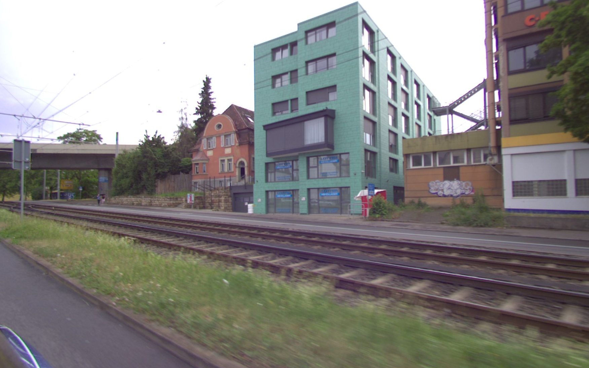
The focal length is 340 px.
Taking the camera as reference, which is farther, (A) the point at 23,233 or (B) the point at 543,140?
(B) the point at 543,140

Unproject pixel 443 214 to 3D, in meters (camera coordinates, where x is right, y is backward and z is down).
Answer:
(9.68, -21.68, 1.93)

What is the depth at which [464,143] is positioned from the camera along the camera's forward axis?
26336mm

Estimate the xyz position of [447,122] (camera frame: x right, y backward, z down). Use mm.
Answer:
(14549, -31842, -5695)

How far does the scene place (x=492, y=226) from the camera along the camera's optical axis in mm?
16964

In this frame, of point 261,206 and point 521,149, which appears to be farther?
point 261,206

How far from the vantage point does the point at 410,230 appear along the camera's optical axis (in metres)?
17.6

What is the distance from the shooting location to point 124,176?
52753 mm

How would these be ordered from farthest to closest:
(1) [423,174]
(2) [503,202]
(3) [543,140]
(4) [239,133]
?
(4) [239,133] > (1) [423,174] > (2) [503,202] > (3) [543,140]

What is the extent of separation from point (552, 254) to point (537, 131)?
15.7m

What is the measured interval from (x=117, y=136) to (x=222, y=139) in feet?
77.3

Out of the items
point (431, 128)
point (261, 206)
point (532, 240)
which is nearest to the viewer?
point (532, 240)

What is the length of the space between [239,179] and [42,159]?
146 ft

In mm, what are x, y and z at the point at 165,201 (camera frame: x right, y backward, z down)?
(-15915, -41553, 2085)

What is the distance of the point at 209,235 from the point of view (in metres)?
13.0

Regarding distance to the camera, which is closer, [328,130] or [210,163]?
[328,130]

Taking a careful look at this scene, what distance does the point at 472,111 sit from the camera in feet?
110

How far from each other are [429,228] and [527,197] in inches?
319

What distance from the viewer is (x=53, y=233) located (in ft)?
34.6

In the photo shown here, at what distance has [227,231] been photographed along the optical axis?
1481 centimetres

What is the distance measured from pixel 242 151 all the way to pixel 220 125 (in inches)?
218

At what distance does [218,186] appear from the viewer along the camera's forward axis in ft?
150

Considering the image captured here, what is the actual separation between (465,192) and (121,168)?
4915 centimetres
